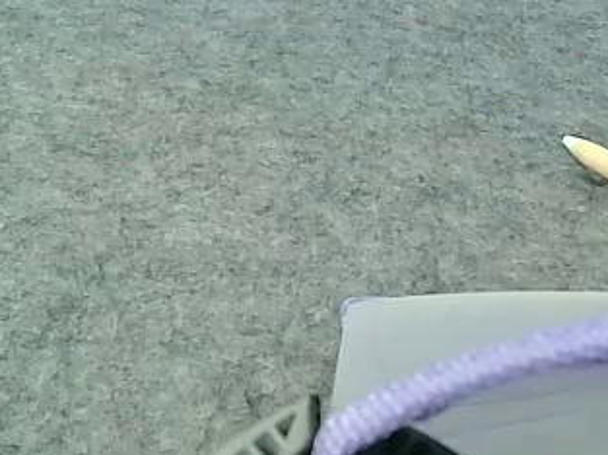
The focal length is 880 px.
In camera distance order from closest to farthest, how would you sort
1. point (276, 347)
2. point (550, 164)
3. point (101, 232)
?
1. point (276, 347)
2. point (101, 232)
3. point (550, 164)

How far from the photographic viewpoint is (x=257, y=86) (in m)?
0.40

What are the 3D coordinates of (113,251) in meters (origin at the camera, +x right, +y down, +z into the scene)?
(-0.069, 0.009, 0.330)

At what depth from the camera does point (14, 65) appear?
392mm

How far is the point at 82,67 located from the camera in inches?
15.51

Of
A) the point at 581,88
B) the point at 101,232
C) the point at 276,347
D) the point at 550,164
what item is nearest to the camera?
the point at 276,347

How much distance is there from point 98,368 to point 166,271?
4.5 centimetres

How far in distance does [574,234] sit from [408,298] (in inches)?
3.20

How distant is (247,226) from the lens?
1.123ft

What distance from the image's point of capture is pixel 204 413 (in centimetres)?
28.8

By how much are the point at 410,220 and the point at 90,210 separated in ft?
0.40

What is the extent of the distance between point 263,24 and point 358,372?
19.9 cm

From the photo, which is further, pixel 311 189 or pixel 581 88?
pixel 581 88

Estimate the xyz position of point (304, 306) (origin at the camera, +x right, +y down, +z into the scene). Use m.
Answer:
(0.000, 0.029, 0.319)

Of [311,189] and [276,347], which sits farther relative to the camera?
[311,189]

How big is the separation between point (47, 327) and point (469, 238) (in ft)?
0.53

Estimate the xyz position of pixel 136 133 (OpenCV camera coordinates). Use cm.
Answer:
(-6.8, -3.8, 37.0)

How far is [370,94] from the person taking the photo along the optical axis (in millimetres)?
400

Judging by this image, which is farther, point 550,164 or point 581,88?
point 581,88

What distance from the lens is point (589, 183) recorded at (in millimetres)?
374

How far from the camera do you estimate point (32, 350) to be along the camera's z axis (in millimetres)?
300

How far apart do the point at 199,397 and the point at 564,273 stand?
150 millimetres

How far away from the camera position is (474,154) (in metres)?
0.38
